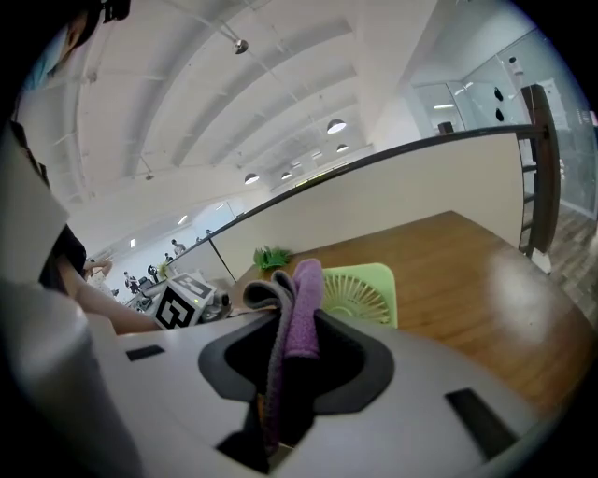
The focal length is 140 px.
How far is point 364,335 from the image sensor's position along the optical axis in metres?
0.06

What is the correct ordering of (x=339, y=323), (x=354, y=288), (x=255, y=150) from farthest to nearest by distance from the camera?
(x=255, y=150), (x=354, y=288), (x=339, y=323)

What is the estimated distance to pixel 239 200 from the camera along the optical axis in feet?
17.63

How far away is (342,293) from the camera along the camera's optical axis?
154 millimetres

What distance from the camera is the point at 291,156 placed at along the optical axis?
5.41m

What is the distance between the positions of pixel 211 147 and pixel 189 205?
188.7 cm

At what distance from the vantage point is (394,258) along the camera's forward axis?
0.34m

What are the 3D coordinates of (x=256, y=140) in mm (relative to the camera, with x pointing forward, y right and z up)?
(3944, -1476, 3272)

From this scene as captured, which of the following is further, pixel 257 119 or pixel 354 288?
pixel 257 119

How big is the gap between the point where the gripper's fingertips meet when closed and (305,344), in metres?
0.03

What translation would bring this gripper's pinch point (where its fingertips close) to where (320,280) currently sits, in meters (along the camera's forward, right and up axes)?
(0.010, 0.024, 0.018)

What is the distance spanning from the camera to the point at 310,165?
5.50m

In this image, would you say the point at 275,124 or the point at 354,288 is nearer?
the point at 354,288

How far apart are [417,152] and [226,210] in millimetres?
6059

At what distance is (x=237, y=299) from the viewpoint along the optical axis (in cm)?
50.5

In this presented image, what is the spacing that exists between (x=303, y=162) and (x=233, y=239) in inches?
227.51

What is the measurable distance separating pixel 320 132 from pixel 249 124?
2.73 m

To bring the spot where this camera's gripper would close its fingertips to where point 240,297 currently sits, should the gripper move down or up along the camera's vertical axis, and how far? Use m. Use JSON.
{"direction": "down", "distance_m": 0.175}

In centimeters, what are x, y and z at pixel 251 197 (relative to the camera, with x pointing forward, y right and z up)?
(566.8, -211.2, 181.0)

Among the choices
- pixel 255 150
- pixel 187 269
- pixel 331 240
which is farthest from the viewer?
pixel 255 150

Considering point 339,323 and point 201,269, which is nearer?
point 339,323

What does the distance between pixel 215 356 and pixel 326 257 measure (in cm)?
48.9

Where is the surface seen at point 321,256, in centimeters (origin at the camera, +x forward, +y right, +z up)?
(54.0, 8.0, -6.4)

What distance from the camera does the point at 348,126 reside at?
13.946ft

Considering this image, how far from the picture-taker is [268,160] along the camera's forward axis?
5277 mm

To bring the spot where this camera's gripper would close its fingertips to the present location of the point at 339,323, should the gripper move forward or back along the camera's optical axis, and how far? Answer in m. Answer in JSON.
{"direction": "back", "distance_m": 0.027}

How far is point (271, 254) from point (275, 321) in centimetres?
54.9
